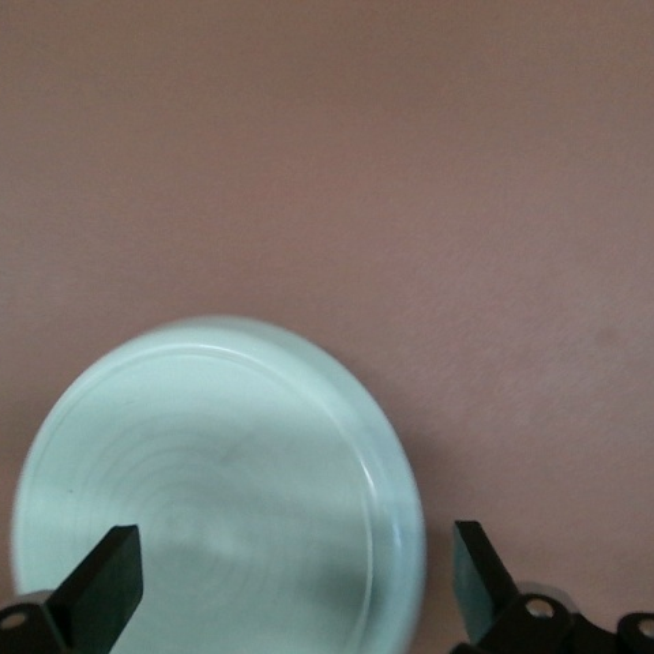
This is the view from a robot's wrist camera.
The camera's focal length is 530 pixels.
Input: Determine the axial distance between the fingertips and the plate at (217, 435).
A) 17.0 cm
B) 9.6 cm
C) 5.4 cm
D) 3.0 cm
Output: C)
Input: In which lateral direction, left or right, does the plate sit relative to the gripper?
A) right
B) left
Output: B)
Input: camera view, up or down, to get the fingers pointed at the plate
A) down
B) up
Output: B)
